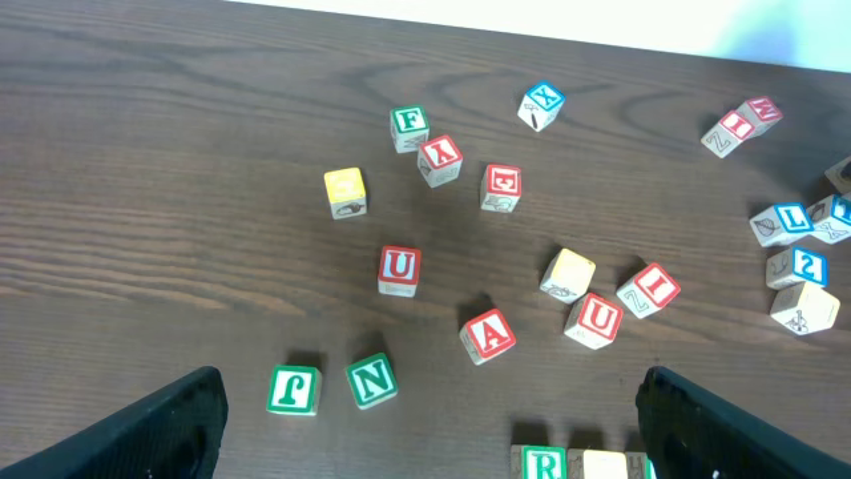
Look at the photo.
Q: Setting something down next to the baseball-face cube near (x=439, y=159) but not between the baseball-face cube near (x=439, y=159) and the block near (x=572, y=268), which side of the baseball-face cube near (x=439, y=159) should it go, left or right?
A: Left.
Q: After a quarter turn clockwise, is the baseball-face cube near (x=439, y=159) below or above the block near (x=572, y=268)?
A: Above.
